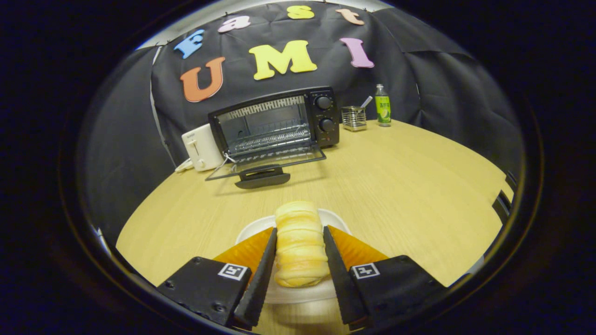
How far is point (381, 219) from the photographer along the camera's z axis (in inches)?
5.76

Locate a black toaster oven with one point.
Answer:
[279,122]

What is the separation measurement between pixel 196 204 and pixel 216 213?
7.6 cm

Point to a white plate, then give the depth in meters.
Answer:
(337, 218), 0.156 meters

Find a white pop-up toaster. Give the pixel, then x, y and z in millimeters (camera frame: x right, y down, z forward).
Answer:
[200, 148], at (-278, -80, 347)

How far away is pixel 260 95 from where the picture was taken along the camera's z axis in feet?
2.043

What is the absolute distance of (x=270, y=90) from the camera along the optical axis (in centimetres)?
61.7

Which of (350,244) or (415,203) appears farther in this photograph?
(415,203)

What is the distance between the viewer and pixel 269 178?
9.76 inches

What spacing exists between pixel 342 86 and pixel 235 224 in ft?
2.603

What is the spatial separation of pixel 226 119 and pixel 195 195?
0.735ft

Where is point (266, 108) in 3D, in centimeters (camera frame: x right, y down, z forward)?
(-7.8, -16.3, 29.7)

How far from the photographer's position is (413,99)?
654 mm

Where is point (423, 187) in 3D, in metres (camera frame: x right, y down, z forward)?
(0.176, 0.023, 0.170)

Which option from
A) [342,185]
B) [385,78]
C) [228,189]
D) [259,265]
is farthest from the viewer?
[385,78]

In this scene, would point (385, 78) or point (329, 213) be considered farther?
point (385, 78)

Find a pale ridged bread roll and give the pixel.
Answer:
(299, 242)

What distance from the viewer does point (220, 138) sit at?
0.323 meters

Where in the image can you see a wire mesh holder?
(354, 117)

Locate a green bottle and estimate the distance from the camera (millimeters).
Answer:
[383, 106], 440 millimeters

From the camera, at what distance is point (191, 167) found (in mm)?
460

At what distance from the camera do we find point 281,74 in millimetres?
588

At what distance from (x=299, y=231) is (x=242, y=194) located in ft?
0.533
